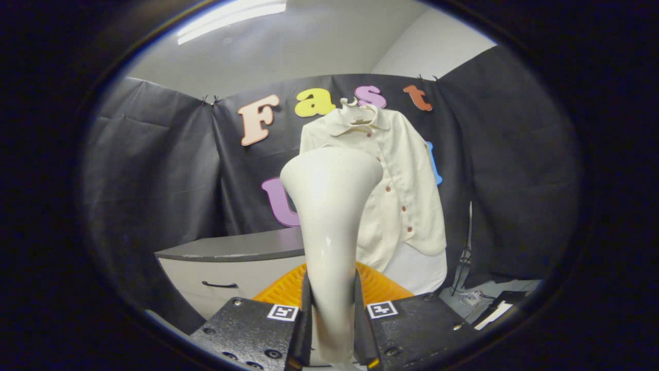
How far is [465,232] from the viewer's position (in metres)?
0.826

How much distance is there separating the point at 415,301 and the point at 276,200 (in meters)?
0.684

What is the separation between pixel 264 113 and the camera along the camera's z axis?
0.672 meters

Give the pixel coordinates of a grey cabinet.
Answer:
(231,258)

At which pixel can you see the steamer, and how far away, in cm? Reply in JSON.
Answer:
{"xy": [329, 206], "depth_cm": 10.8}

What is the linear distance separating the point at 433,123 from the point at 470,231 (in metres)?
0.902

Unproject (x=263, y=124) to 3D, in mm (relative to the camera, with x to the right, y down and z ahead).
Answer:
(-322, -358, 680)

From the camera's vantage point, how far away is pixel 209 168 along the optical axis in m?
0.589

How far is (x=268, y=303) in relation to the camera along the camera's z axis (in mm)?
64

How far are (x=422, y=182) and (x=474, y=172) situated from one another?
710mm

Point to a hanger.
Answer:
(361, 111)

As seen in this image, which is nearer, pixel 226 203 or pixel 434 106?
pixel 226 203

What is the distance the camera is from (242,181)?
0.660 meters

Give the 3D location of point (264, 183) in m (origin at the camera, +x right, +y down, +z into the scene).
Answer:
(-0.290, -0.042, 0.677)

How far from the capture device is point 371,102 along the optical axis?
0.913 meters

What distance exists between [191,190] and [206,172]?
11.9 cm

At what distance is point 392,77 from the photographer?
992mm

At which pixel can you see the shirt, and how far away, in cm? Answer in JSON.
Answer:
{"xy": [401, 174], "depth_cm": 50.9}

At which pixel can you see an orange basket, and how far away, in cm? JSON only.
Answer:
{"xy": [381, 284], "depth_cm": 9.4}

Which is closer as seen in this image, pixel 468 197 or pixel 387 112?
pixel 387 112

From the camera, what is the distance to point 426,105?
3.194ft

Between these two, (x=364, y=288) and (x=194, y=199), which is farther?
(x=194, y=199)
